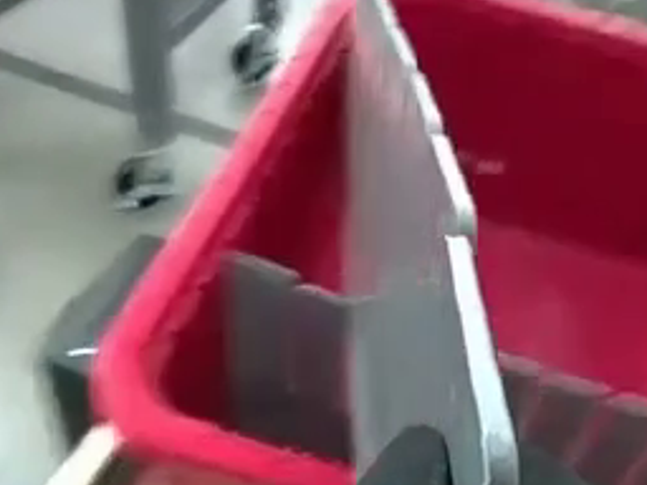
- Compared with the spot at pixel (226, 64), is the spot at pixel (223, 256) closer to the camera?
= Yes.
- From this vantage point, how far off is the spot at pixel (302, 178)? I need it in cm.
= 48.0
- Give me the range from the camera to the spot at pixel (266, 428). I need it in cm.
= 41.9
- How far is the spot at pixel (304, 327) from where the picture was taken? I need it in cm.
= 36.7
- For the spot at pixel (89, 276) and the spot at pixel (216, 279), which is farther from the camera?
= spot at pixel (89, 276)
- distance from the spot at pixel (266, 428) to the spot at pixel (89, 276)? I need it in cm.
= 133.4
